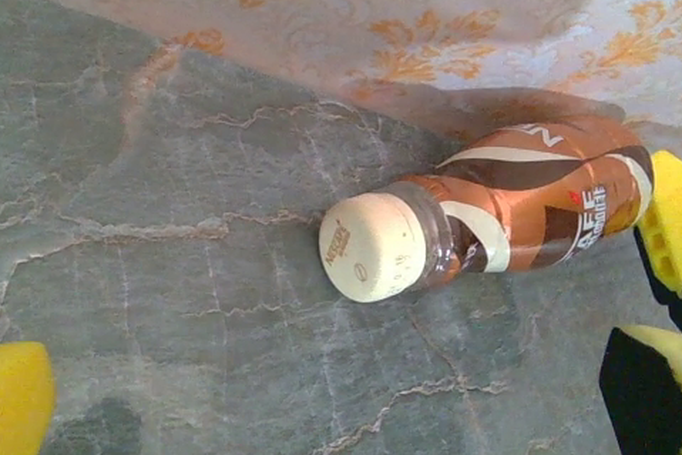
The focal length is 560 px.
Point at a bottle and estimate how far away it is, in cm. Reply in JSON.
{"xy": [518, 203], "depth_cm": 19.4}
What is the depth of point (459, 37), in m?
0.203
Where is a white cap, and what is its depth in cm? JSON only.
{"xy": [370, 236], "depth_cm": 16.7}
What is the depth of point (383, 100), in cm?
23.5
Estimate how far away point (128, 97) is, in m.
0.156
